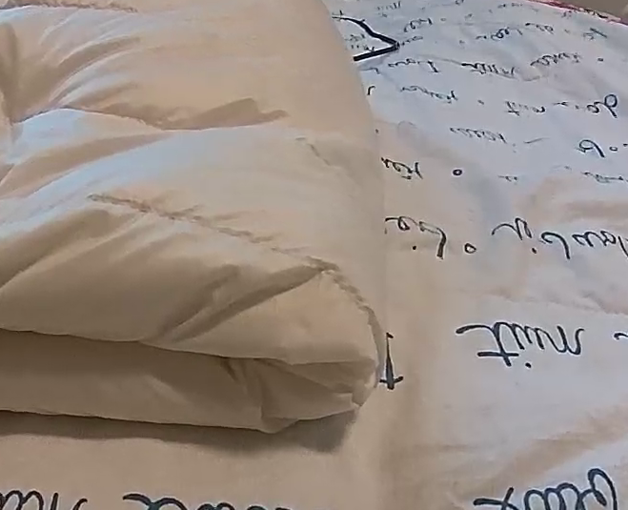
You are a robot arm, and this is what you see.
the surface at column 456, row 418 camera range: 7 in
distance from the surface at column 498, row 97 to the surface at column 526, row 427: 13 in
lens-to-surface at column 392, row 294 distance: 9 in
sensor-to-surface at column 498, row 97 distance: 18 in
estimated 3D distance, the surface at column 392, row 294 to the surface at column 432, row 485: 3 in
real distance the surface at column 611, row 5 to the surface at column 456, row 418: 75 in
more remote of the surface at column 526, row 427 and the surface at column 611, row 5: the surface at column 611, row 5
